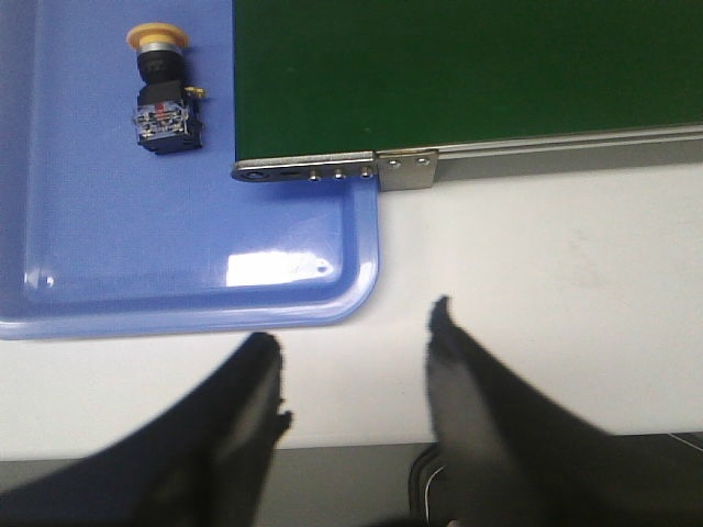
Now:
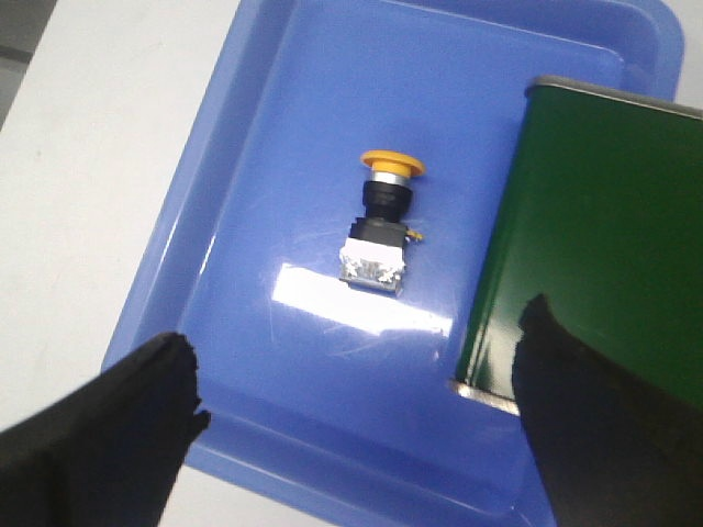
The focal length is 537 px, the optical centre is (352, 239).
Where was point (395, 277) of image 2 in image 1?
[185, 124]
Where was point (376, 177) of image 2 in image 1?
[143, 50]
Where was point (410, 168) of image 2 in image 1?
[170, 34]
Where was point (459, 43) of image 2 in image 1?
out of view
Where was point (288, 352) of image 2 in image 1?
[127, 228]
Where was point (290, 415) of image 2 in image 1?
[145, 276]
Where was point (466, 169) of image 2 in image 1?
[227, 30]
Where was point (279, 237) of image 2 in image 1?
[89, 140]
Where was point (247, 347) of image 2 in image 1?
[91, 237]
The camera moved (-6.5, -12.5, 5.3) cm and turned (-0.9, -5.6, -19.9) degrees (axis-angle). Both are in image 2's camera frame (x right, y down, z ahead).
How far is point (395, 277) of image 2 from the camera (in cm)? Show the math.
In image 1: (185, 124)
Lens distortion: small
Without the rotation = (185, 124) rotated by (0.9, 5.6, 19.9) degrees = (289, 78)
Disparity in y = 78 - 277 = -199 px
Pixels from centre = 78 - 239 = -161 px
Depth = (focal length * move down - pixels from centre * move ahead) / disparity = (537 * (-12.5) - (-161) * 5.3) / (-199) = (-6712.5 - (-853.3)) / (-199) = -5859.2 / (-199) = 29.4 cm
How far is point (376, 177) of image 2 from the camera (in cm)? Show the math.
In image 1: (143, 50)
Lens distortion: small
Without the rotation = (143, 50) rotated by (0.9, 5.6, 19.9) degrees = (275, -4)
Disparity in y = -4 - 177 = -181 px
Pixels from centre = -4 - 239 = -243 px
Depth = (focal length * move down - pixels from centre * move ahead) / disparity = (537 * (-12.5) - (-243) * 5.3) / (-181) = (-6712.5 - (-1287.9)) / (-181) = -5424.6 / (-181) = 30.0 cm
